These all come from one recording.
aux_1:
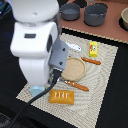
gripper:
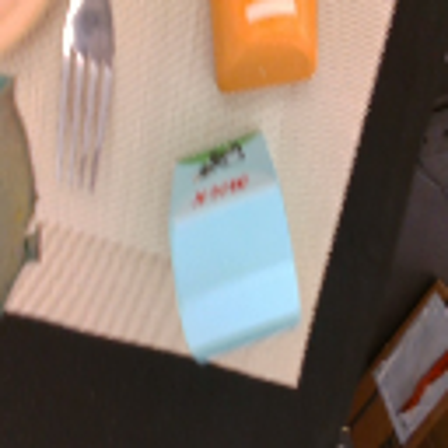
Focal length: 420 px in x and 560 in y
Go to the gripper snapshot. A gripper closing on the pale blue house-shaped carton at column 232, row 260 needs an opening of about 54 mm.
